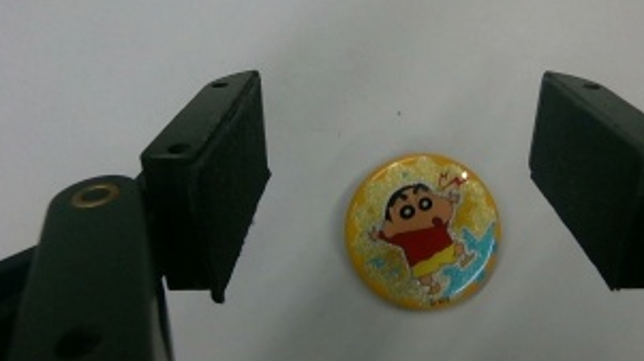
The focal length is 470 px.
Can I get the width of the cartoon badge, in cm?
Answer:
approx. 4.3 centimetres
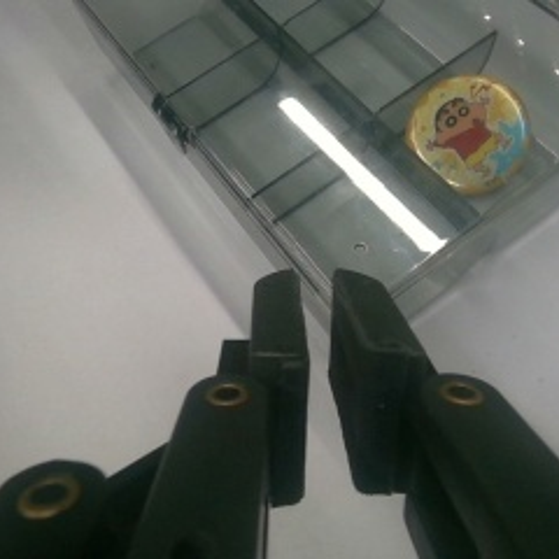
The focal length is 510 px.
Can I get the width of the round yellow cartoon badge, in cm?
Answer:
approx. 4.2 centimetres
